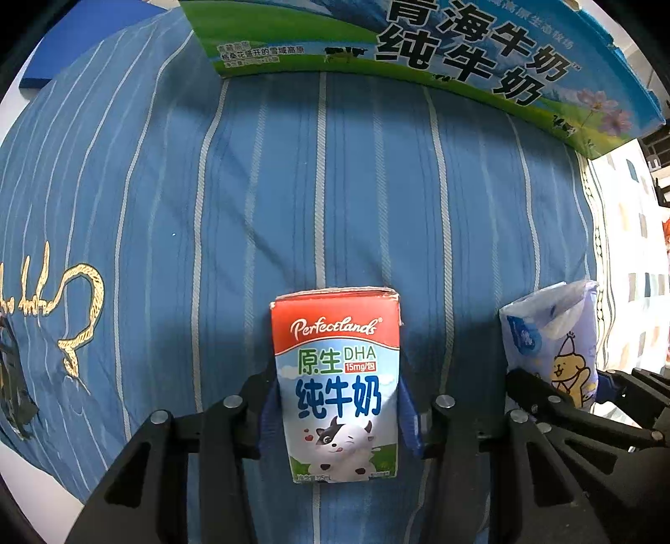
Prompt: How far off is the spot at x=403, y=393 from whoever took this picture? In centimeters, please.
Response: 8.5 centimeters, roughly.

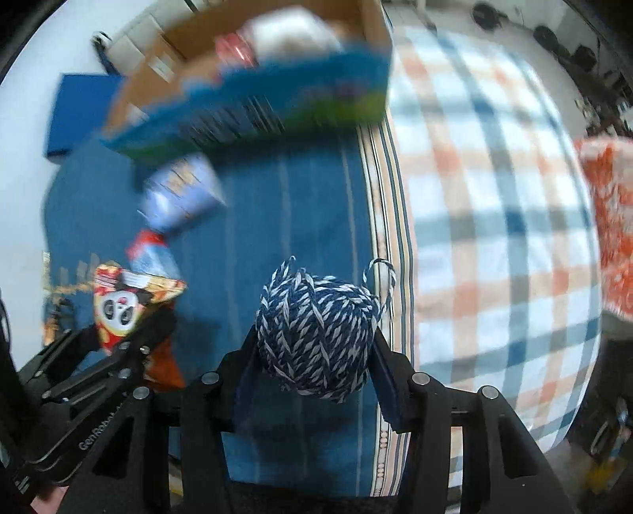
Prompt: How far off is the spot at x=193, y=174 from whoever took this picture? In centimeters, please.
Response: 25.9 centimeters, roughly.

